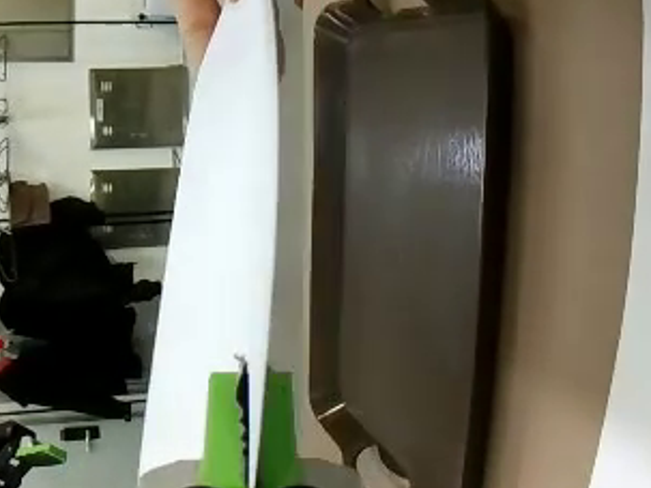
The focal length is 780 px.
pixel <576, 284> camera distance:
0.409 m
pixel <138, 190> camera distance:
4.169 m
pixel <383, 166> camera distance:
0.621 m
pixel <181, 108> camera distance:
4.169 m
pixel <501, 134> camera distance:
0.447 m
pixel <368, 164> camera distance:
0.651 m
